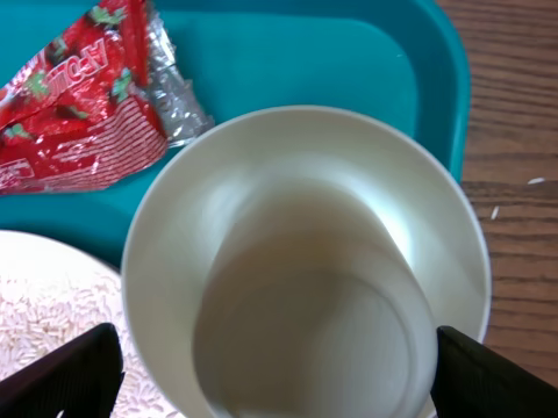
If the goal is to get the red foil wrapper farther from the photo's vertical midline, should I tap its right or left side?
right

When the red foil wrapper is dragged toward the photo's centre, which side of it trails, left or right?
left

